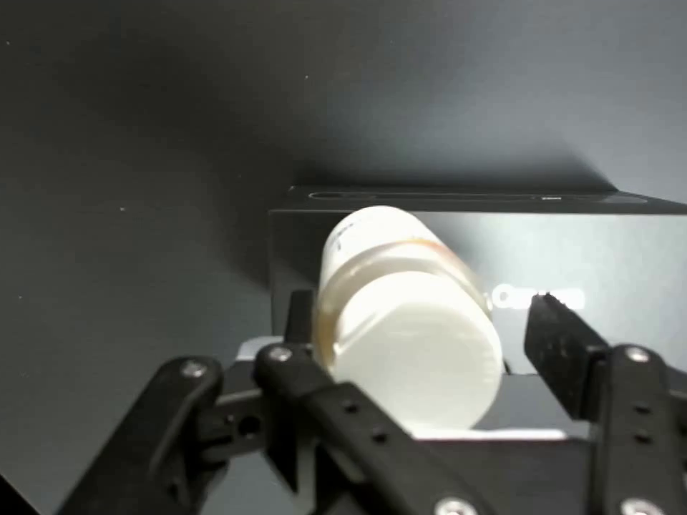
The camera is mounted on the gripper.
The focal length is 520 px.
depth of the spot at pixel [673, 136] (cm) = 32.2
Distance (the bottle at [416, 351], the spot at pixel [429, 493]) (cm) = 6.8
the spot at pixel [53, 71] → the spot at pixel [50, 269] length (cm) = 12.4
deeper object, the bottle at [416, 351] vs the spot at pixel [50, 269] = spot at pixel [50, 269]
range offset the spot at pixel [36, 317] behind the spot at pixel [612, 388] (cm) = 24.3
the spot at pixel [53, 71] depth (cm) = 30.7
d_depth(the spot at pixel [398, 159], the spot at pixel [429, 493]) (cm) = 25.1
